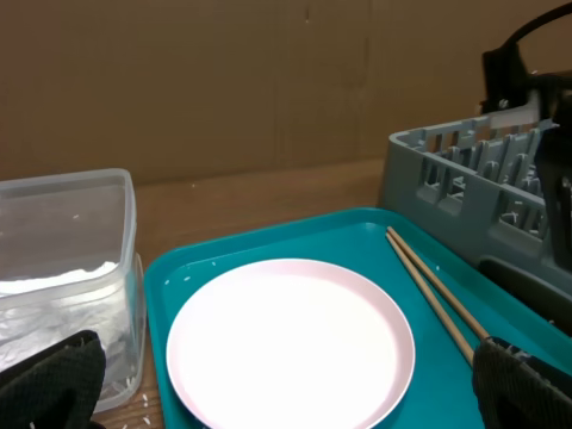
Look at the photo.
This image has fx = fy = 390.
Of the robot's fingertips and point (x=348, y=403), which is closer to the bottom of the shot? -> Point (x=348, y=403) is nearer the bottom of the shot than the robot's fingertips.
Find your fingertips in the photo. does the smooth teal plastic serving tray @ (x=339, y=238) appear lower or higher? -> In the photo, the smooth teal plastic serving tray @ (x=339, y=238) appears higher than the fingertips.
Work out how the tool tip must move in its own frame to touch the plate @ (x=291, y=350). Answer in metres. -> The fingertips will meet the plate @ (x=291, y=350) after a gripper-frame move of 0.001 metres right, 0.156 metres down and 0.155 metres forward.
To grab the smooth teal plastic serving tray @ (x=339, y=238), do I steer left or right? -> The answer is right.
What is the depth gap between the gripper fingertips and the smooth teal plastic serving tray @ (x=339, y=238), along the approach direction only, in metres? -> The smooth teal plastic serving tray @ (x=339, y=238): 0.323 metres.
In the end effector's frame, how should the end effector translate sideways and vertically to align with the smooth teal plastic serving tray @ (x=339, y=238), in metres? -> To center the smooth teal plastic serving tray @ (x=339, y=238) on the tool axis, the gripper moves 0.055 metres right and 0.151 metres down.
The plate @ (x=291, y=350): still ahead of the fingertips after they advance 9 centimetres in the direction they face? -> yes
